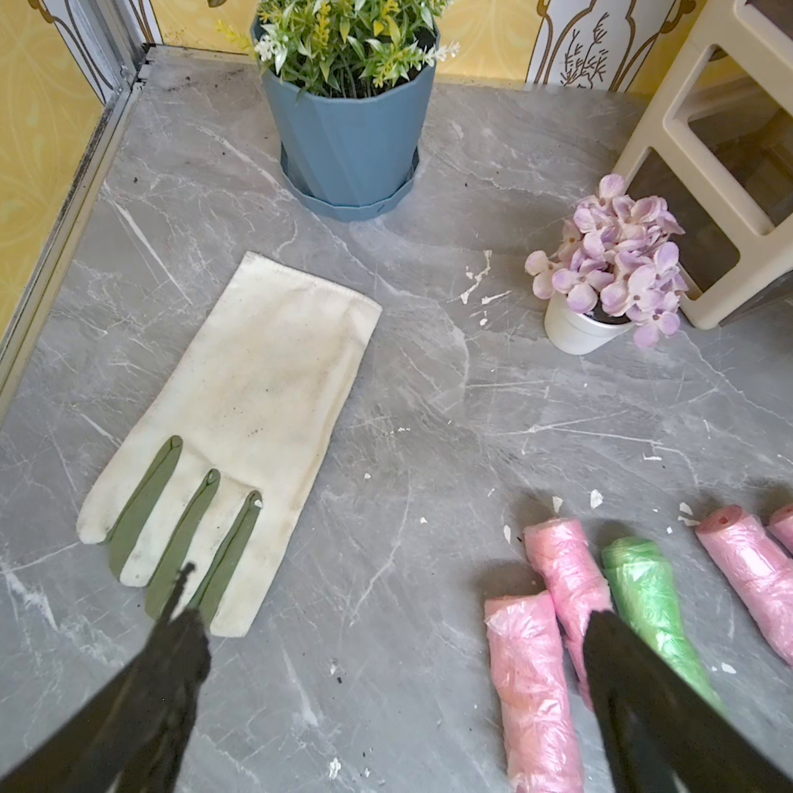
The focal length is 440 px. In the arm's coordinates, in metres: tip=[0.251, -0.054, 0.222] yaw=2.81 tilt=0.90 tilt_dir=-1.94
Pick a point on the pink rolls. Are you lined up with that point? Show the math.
Pink rolls: at (532, 686)
Spot straight below the gripper: (372, 614)
Offset right in the image ≈ 0.091 m
Offset up in the image ≈ -0.033 m
Image right, in the arm's axes = (cos(yaw), sin(yaw)) = (cos(2.81), sin(2.81)) = (-0.946, 0.326)
Image up, in the arm's axes = (-sin(yaw), cos(yaw)) = (-0.326, -0.946)
Move = offset right * image right + offset up * image up = 0.091 * (-0.946, 0.326) + (-0.033) * (-0.326, -0.946) = (-0.075, 0.061) m
Target = tip + move = (0.251, -0.054) + (-0.075, 0.061) = (0.176, 0.007) m
Length of the move = sqrt((-0.075)^2 + 0.061^2) = 0.097 m
Lined up (within 0.02 m)? 0.097 >= 0.02, so no
